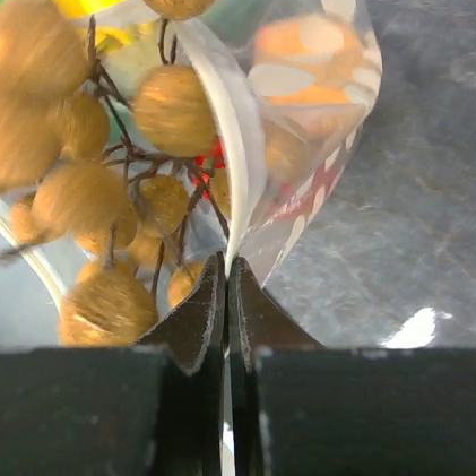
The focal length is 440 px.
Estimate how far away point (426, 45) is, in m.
0.349
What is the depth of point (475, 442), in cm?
3.0
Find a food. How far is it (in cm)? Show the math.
Location: (172, 109)
Opposite edges: (174, 66), (174, 155)
Span in the image = 155 - 66 = 89 px
Physical span ≈ 2.7 cm
Depth = focal length × physical span / span in the image = 440 × 2.7 / 89 = 13.3 cm
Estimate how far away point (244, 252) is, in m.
0.138
